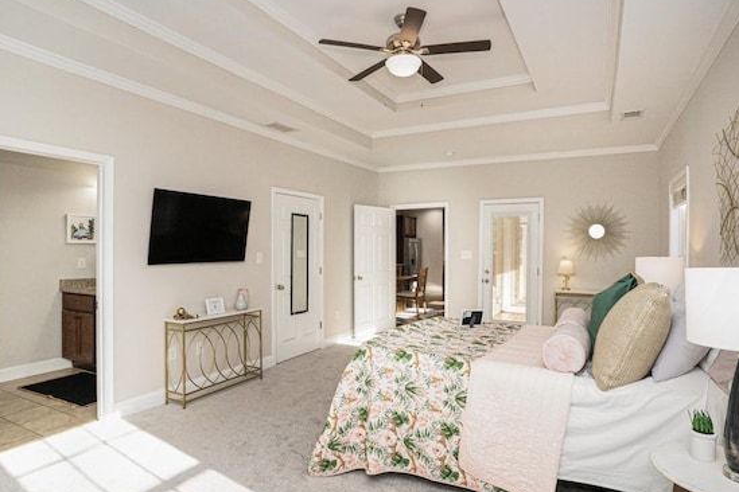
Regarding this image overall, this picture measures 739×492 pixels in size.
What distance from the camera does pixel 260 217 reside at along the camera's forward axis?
189 inches

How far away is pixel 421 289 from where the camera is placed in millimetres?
9098

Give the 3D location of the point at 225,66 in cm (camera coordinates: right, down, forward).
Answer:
(-112, -141, 350)

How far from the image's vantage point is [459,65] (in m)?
3.79

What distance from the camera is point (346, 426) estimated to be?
2.62 metres

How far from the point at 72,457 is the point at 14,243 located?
2.74 metres

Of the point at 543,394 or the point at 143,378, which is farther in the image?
the point at 143,378

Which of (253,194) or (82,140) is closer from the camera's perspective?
(82,140)

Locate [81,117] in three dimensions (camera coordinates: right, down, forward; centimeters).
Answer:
(-206, -92, 321)

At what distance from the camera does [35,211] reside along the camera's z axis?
467 cm

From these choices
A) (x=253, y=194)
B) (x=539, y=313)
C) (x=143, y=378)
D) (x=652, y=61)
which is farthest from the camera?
(x=539, y=313)

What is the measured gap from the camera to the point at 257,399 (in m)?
3.86

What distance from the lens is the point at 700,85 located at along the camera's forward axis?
3.10m

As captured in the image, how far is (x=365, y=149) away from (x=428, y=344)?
3.39m

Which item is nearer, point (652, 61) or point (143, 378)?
point (652, 61)

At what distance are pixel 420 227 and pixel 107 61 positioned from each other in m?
8.24

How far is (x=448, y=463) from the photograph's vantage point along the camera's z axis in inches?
93.5

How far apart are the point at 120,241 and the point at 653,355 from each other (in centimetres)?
359

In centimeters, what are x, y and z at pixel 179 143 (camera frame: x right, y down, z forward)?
(-166, -90, 393)

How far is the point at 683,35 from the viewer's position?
2.59 m

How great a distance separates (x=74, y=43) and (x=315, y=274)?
3481 millimetres

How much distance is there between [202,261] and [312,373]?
1.62 metres

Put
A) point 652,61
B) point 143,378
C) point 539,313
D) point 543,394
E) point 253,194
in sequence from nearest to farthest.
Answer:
point 543,394 → point 652,61 → point 143,378 → point 253,194 → point 539,313
